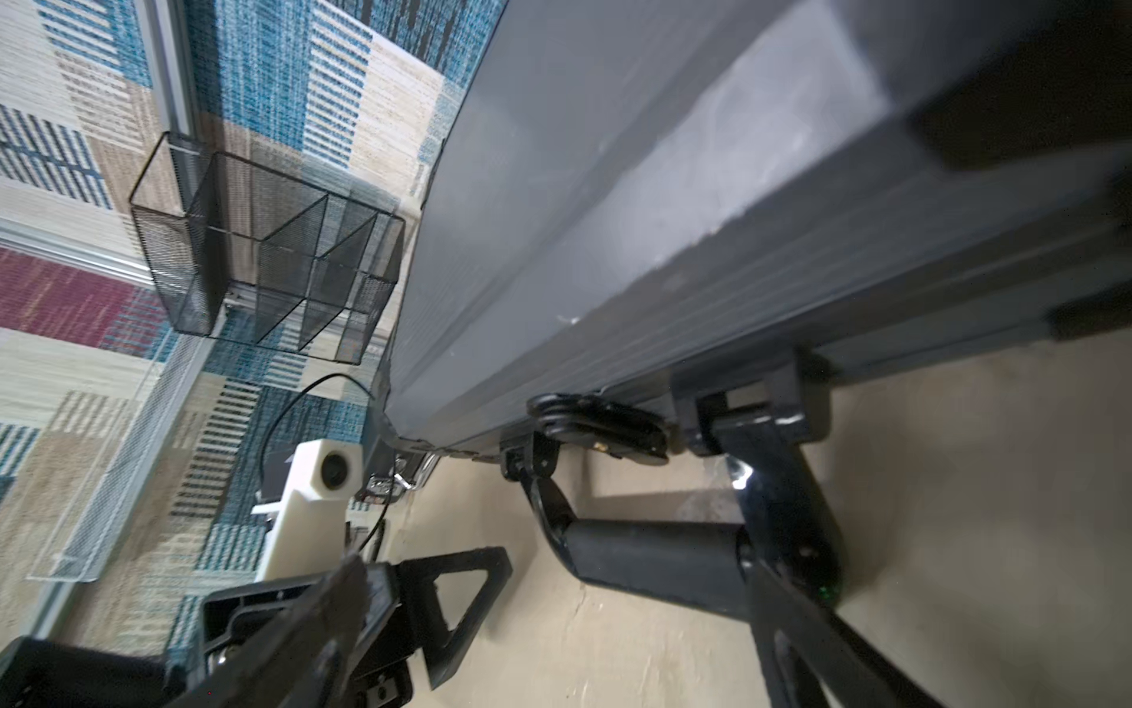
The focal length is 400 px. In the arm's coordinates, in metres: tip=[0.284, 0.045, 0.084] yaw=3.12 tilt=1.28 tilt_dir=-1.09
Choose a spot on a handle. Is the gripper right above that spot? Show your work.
Handle: pixel (648, 551)
Spot straight below the gripper: (706, 585)
Offset right in the picture: about -0.020 m
Offset up in the picture: about 0.010 m
Picture right, in the arm's axes = (cos(yaw), sin(yaw)) = (cos(3.12), sin(3.12)) = (-1.000, 0.022)
Picture up, in the arm's axes = (-sin(yaw), cos(yaw)) = (-0.022, -1.000)
Move = offset right * picture right + offset up * picture up = -0.020 * (-1.000, 0.022) + 0.010 * (-0.022, -1.000) = (0.020, -0.010) m
Target = tip + move = (0.284, 0.045) + (0.020, -0.010) = (0.304, 0.035) m
Distance to move = sqrt(0.020^2 + (-0.010)^2) = 0.022 m
Lined up (within 0.02 m)? 0.022 >= 0.02, so no
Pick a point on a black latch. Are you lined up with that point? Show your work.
Black latch: pixel (599, 430)
Spot straight below the gripper: (706, 585)
Offset right in the picture: about -0.007 m
Offset up in the picture: about 0.041 m
Picture right, in the arm's axes = (cos(yaw), sin(yaw)) = (cos(3.12), sin(3.12)) = (-1.000, 0.022)
Picture up, in the arm's axes = (-sin(yaw), cos(yaw)) = (-0.022, -1.000)
Move = offset right * picture right + offset up * picture up = -0.007 * (-1.000, 0.022) + 0.041 * (-0.022, -1.000) = (0.006, -0.041) m
Target = tip + move = (0.284, 0.045) + (0.006, -0.041) = (0.290, 0.004) m
Distance to move = sqrt(0.006^2 + (-0.041)^2) = 0.041 m
Lined up (within 0.02 m)? 0.041 >= 0.02, so no
